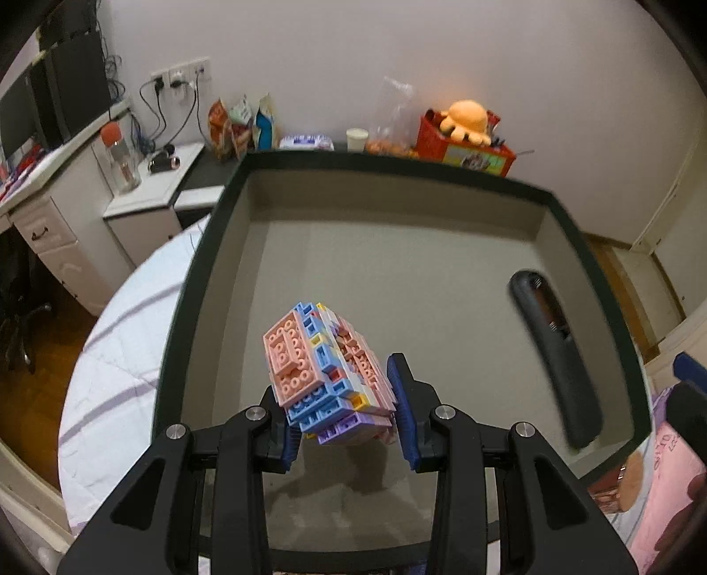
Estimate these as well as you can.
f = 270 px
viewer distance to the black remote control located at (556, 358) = 15 centimetres
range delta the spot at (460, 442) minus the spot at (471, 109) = -62 centimetres
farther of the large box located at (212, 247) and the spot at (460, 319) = The spot at (460, 319)
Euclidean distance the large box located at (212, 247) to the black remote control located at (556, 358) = 24 centimetres
